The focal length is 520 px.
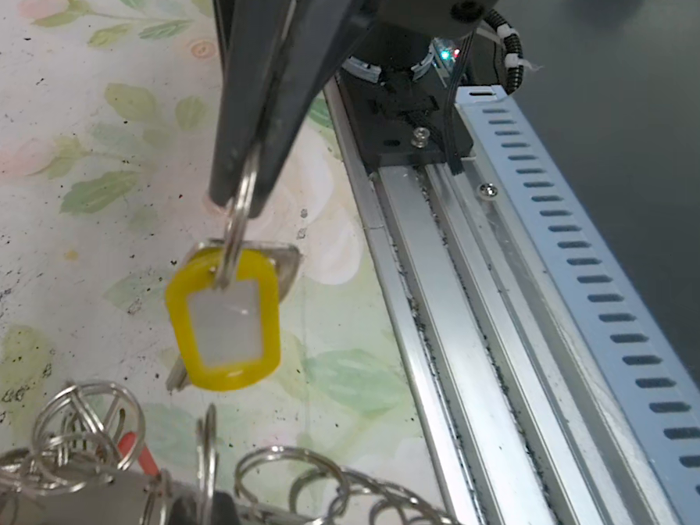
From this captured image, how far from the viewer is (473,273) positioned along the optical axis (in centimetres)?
32.1

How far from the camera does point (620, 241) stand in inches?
13.81

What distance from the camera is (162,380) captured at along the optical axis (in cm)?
24.3

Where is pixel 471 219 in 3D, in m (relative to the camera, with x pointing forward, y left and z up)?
(0.340, -0.066, 0.025)

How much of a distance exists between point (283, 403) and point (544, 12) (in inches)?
15.70

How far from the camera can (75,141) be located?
1.049ft

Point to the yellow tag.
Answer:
(223, 323)

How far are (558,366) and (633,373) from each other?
3.3cm

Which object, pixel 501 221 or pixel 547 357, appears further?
pixel 501 221

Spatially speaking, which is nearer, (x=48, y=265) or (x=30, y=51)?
(x=48, y=265)

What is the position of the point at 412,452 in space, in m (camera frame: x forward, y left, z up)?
(0.254, -0.023, -0.078)

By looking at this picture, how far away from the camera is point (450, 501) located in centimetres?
24.7

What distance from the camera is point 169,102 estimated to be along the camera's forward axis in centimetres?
35.7

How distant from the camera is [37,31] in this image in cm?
38.0

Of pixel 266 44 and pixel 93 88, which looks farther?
pixel 93 88

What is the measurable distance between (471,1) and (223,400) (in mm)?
182

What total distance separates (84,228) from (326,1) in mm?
254

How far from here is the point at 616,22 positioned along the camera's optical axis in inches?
19.43
